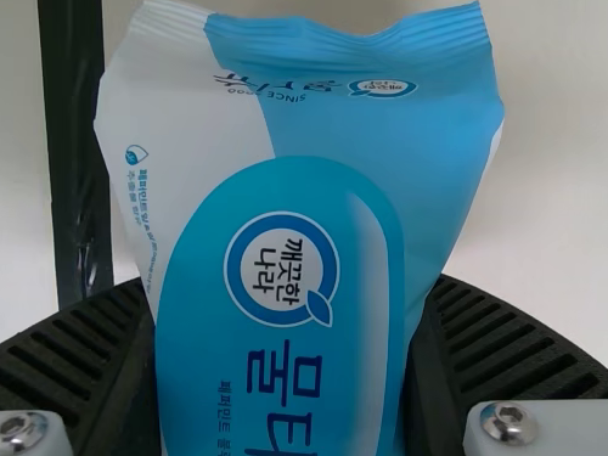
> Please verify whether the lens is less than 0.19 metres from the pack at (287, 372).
yes
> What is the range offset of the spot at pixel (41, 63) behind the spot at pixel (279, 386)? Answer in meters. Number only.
0.066
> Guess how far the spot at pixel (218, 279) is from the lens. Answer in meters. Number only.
0.084
